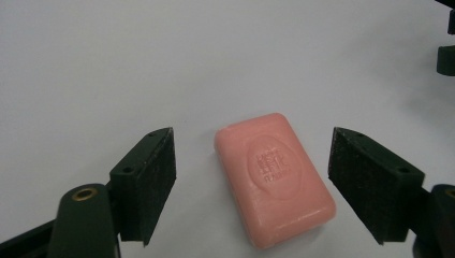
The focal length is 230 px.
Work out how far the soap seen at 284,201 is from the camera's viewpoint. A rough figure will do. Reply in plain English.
Roughly 13 cm from the viewpoint.
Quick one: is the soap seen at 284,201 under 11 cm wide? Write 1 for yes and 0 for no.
1
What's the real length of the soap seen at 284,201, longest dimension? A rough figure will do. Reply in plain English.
About 8 cm.
